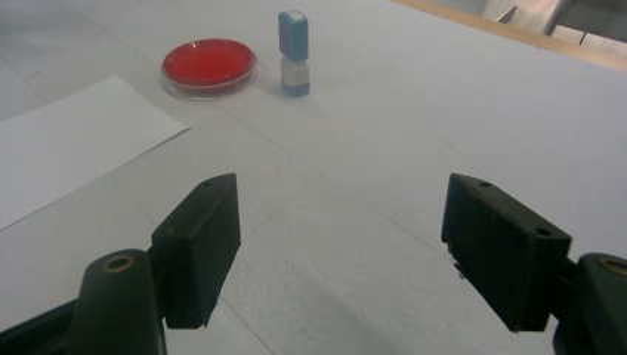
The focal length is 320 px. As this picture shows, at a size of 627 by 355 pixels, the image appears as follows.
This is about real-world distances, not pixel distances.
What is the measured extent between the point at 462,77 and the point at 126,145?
11.17 inches

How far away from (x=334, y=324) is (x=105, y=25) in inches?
15.39

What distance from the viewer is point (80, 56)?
303 millimetres

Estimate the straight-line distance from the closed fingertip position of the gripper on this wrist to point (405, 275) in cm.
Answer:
7.4

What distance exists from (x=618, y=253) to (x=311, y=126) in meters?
0.197

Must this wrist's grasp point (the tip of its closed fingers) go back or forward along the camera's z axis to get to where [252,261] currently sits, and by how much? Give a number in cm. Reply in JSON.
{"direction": "forward", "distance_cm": 5.2}

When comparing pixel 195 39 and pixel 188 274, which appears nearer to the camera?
pixel 188 274

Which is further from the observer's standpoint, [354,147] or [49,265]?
[354,147]

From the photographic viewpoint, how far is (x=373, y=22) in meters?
0.373

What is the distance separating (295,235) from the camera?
17.5cm

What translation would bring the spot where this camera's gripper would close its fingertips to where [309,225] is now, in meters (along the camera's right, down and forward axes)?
(-0.010, 0.018, 0.067)

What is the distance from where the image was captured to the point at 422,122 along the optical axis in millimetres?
245

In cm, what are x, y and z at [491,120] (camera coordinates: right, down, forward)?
(14.1, -4.5, 25.0)

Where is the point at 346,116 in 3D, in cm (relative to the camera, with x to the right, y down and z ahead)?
(2.7, -4.8, 24.7)

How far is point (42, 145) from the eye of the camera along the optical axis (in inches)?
8.60

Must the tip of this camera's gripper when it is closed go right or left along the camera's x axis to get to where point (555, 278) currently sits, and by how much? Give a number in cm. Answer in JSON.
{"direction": "right", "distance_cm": 4.2}

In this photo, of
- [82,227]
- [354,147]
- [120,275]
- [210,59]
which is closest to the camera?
[120,275]

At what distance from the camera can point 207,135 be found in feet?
0.752

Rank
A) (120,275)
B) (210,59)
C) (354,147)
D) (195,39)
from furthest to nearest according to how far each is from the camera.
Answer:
(195,39) > (210,59) > (354,147) > (120,275)

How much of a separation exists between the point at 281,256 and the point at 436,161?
124 mm

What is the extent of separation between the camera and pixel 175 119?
0.242 metres

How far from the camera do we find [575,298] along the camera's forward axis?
61mm

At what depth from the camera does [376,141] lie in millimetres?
229

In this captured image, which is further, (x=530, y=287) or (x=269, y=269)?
(x=269, y=269)

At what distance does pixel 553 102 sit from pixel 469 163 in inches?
4.86

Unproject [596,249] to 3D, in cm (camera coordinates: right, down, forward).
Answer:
(15.8, 3.9, 17.7)

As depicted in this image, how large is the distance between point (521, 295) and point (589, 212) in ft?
0.572
